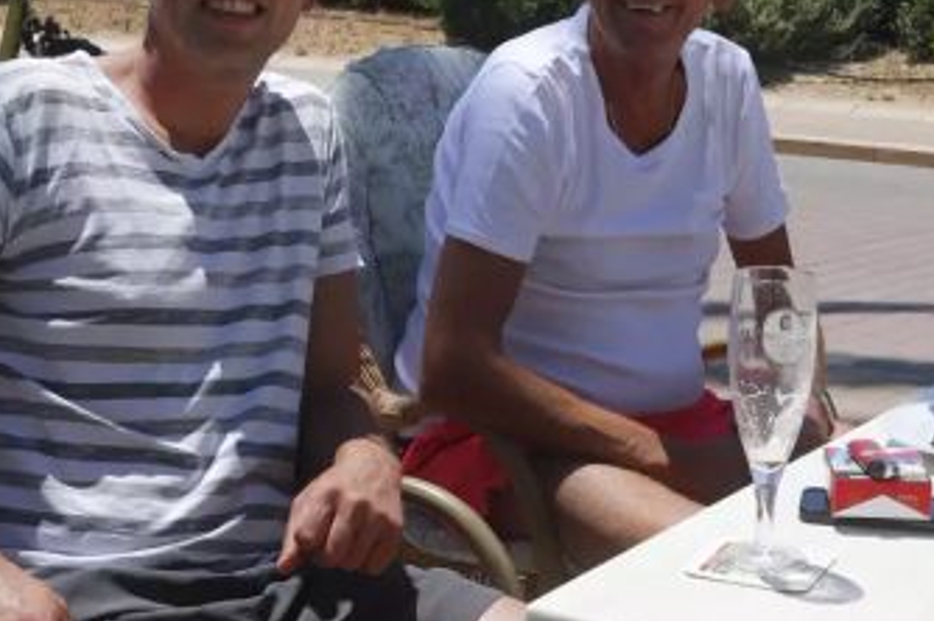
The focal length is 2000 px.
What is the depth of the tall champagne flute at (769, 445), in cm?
223.6
